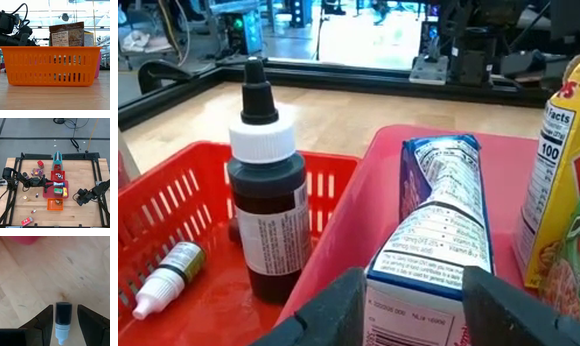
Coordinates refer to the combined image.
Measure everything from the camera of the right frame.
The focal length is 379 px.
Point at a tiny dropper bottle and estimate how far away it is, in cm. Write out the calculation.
Position in the image: (163, 277)
Edges: (136, 317), (197, 245)
Apparent span = sqrt((197 - 136)**2 + (317 - 245)**2) = 94 px
Physical span ~ 4.7 cm
Distance from the camera = focal length * physical span / apparent span = 379 * 4.7 / 94 = 18.9 cm
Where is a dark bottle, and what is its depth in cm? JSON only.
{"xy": [268, 199], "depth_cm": 16.0}
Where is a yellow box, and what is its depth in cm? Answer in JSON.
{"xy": [570, 151], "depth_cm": 17.2}
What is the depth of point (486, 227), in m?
0.137
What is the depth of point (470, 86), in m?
0.518
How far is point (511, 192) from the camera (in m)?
0.248
